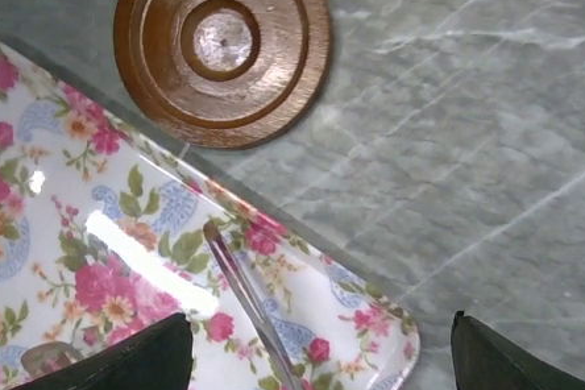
- The floral tray at (55, 223) would end up on which side, right or left, if the picture were turned through 360°?
- Left.
- If the camera pans right, will the floral tray at (55, 223) drift toward the middle of the frame?
- No.
